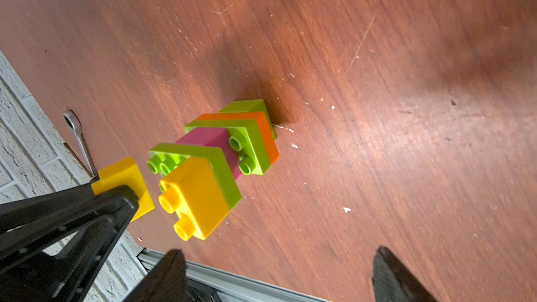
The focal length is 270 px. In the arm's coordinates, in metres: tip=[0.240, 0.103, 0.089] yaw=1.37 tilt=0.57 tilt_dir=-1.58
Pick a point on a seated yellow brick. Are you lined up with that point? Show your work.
Seated yellow brick: at (192, 196)
Going straight down, the gripper lands at: (358, 139)
Gap right in the picture ≈ -0.052 m
Gap up in the picture ≈ -0.002 m
Picture right, in the arm's axes = (cos(yaw), sin(yaw)) = (cos(1.37), sin(1.37)) = (0.199, 0.980)
Picture up, in the arm's axes = (-sin(yaw), cos(yaw)) = (-0.980, 0.199)
Move = gap right × picture right + gap up × picture up = -0.052 × (0.199, 0.980) + (-0.002) × (-0.980, 0.199) = (-0.008, -0.051) m
Goal = tip + move = (0.240, 0.103) + (-0.008, -0.051) = (0.232, 0.052) m
Length of the move = √((-0.008)² + (-0.051)²) = 0.052 m
Lined up (within 0.02 m)? 0.052 ≥ 0.02, so no
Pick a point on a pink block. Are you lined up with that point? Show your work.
Pink block: at (202, 137)
Going straight down, the gripper lands at: (358, 139)
Gap right in the picture ≈ -0.077 m
Gap up in the picture ≈ 0.000 m
Picture right, in the arm's axes = (cos(yaw), sin(yaw)) = (cos(1.37), sin(1.37)) = (0.199, 0.980)
Picture up, in the arm's axes = (-sin(yaw), cos(yaw)) = (-0.980, 0.199)
Move = gap right × picture right + gap up × picture up = -0.077 × (0.199, 0.980) + 0.000 × (-0.980, 0.199) = (-0.015, -0.075) m
Goal = tip + move = (0.240, 0.103) + (-0.015, -0.075) = (0.225, 0.028) m
Length of the move = √((-0.015)² + (-0.075)²) = 0.076 m
Lined up (within 0.02 m)? 0.076 ≥ 0.02, so no
